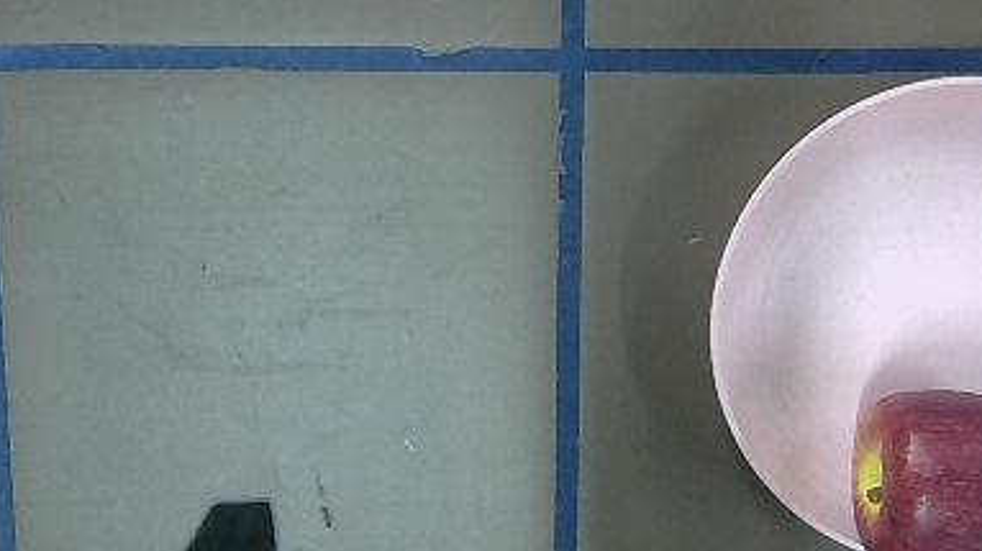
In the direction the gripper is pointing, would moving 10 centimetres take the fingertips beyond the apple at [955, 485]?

No

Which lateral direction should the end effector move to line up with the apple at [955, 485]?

right

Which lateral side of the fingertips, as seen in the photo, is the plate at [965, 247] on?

right

